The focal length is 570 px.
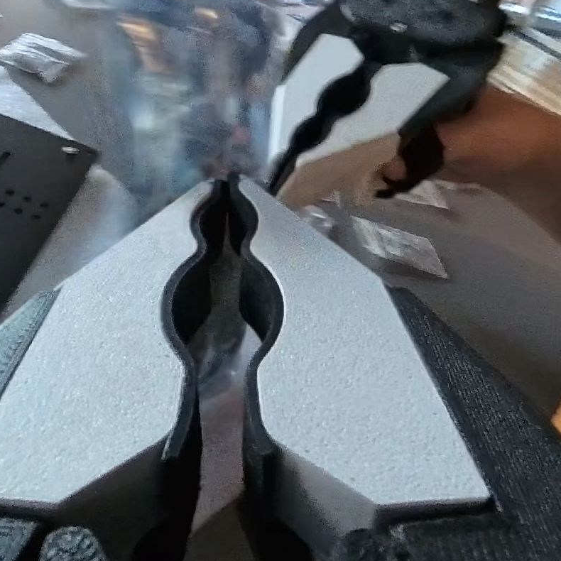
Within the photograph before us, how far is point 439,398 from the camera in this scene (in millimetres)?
80

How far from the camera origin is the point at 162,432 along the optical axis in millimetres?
73

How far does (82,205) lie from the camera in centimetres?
26.8

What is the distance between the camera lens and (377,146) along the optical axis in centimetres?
23.3

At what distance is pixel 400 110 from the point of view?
238 millimetres

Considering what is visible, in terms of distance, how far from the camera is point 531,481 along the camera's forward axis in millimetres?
71

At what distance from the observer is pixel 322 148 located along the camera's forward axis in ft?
0.750

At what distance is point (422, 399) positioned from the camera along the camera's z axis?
0.263 feet

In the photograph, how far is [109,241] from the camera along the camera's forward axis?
0.847 feet
